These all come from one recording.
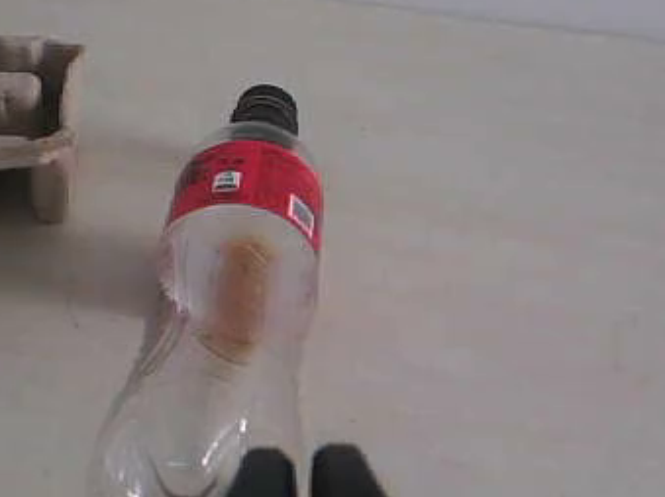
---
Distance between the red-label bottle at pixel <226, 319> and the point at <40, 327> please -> Close to 75 millimetres.
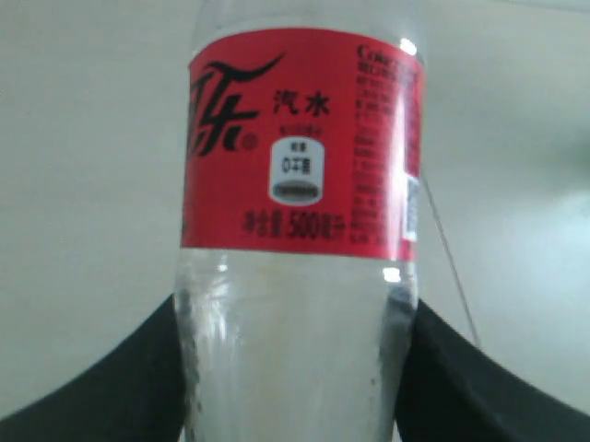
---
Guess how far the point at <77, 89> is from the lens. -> It's roughly 379 millimetres from the lens.
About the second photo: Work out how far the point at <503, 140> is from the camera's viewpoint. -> About 547 millimetres from the camera.
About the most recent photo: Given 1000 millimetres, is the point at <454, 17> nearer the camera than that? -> Yes
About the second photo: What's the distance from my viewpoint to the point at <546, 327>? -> That's 484 millimetres.
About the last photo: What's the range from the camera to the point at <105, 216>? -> 359 millimetres from the camera.
